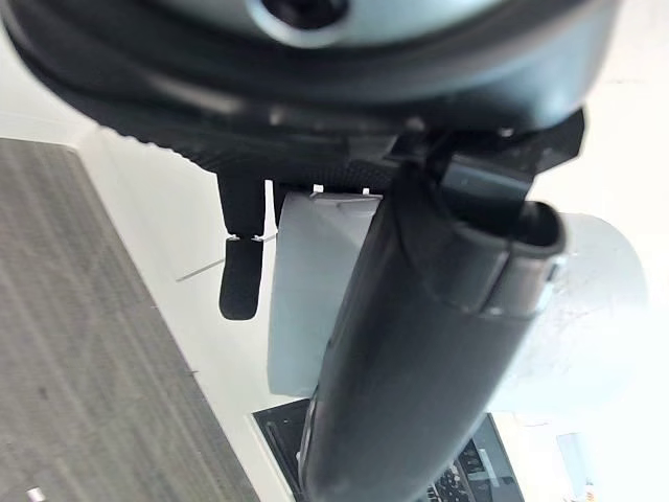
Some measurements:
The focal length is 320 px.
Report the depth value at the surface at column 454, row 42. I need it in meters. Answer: 0.040 metres
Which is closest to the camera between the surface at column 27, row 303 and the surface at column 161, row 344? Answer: the surface at column 27, row 303
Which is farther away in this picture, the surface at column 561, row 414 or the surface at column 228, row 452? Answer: the surface at column 228, row 452
